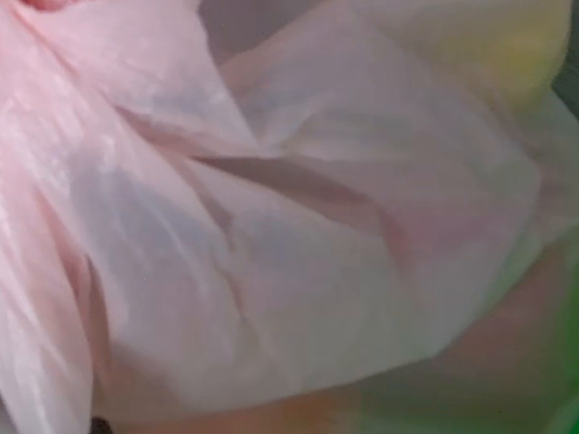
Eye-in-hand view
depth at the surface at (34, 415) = 7.6 cm.
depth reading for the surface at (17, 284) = 7.3 cm.
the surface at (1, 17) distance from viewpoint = 6.9 cm.
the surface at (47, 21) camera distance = 7.1 cm.
